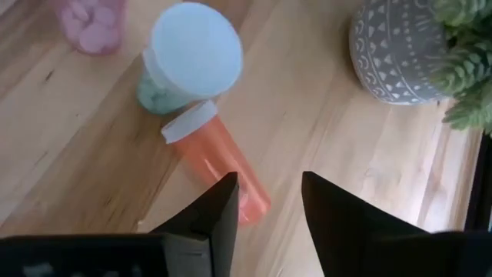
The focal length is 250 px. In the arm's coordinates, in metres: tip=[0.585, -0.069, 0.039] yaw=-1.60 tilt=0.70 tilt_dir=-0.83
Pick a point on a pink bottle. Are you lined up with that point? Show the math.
Pink bottle: at (217, 163)
Where the gripper would land if it went straight down: (236, 177)
Error right in the picture: about -0.014 m
Error up in the picture: about 0.008 m
Picture right, in the arm's axes = (cos(yaw), sin(yaw)) = (cos(-1.60), sin(-1.60)) = (-0.029, -1.000)
Picture up, in the arm's axes = (-sin(yaw), cos(yaw)) = (1.000, -0.029)
Move = error right * picture right + error up * picture up = -0.014 * (-0.029, -1.000) + 0.008 * (1.000, -0.029) = (0.008, 0.014) m
Goal = tip + move = (0.585, -0.069) + (0.008, 0.014) = (0.593, -0.055) m
Distance to move = sqrt(0.008^2 + 0.014^2) = 0.016 m
Lined up (within 0.02 m)? 0.016 < 0.02, so yes
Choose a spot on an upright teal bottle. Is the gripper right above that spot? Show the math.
Upright teal bottle: at (194, 52)
Where the gripper would land if it went straight down: (236, 177)
Error right in the picture: about -0.046 m
Error up in the picture: about 0.037 m
Picture right, in the arm's axes = (cos(yaw), sin(yaw)) = (cos(-1.60), sin(-1.60)) = (-0.029, -1.000)
Picture up, in the arm's axes = (-sin(yaw), cos(yaw)) = (1.000, -0.029)
Move = error right * picture right + error up * picture up = -0.046 * (-0.029, -1.000) + 0.037 * (1.000, -0.029) = (0.038, 0.045) m
Goal = tip + move = (0.585, -0.069) + (0.038, 0.045) = (0.623, -0.024) m
Distance to move = sqrt(0.038^2 + 0.045^2) = 0.059 m
Lined up (within 0.02 m)? 0.059 >= 0.02, so no
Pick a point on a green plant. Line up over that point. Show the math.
Green plant: at (470, 65)
Where the gripper would land if it went straight down: (236, 177)
Error right in the picture: about 0.076 m
Error up in the picture: about 0.052 m
Picture right, in the arm's axes = (cos(yaw), sin(yaw)) = (cos(-1.60), sin(-1.60)) = (-0.029, -1.000)
Picture up, in the arm's axes = (-sin(yaw), cos(yaw)) = (1.000, -0.029)
Move = error right * picture right + error up * picture up = 0.076 * (-0.029, -1.000) + 0.052 * (1.000, -0.029) = (0.050, -0.078) m
Goal = tip + move = (0.585, -0.069) + (0.050, -0.078) = (0.635, -0.147) m
Distance to move = sqrt(0.050^2 + (-0.078)^2) = 0.093 m
Lined up already (within 0.02 m)? 0.093 >= 0.02, so no
